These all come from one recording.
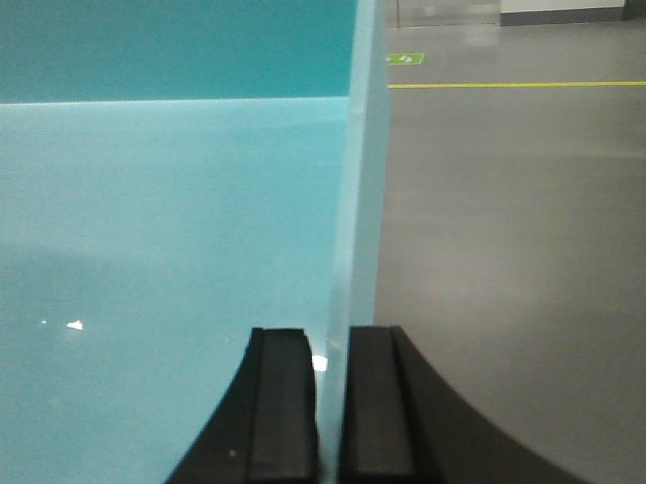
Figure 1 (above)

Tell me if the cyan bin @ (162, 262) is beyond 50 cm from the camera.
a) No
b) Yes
a
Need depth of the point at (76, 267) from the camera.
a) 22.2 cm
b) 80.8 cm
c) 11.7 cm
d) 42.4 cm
a
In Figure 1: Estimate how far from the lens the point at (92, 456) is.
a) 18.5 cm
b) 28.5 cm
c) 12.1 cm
a
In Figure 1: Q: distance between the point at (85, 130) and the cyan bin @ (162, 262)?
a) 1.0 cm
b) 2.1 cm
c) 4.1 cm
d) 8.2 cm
d
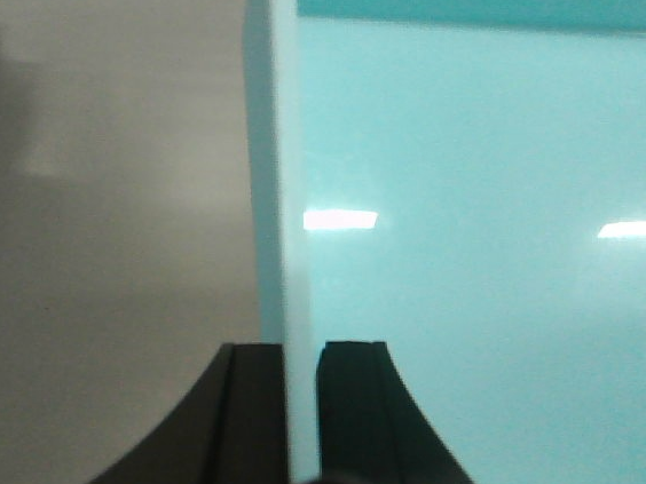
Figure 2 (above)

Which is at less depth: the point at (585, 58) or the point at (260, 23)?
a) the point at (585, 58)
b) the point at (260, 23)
b
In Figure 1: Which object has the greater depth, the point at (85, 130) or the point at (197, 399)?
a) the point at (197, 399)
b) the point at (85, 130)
b
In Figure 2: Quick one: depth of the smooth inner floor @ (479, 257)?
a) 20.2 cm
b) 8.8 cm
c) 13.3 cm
a
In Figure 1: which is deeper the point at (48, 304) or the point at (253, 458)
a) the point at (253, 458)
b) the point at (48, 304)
b
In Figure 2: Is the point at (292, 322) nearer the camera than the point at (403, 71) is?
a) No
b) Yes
b
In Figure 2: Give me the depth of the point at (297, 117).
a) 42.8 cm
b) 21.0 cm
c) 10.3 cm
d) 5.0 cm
c
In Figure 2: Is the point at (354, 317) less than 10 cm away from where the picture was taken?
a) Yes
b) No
b
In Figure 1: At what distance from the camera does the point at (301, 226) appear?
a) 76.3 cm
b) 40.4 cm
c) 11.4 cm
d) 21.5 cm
d
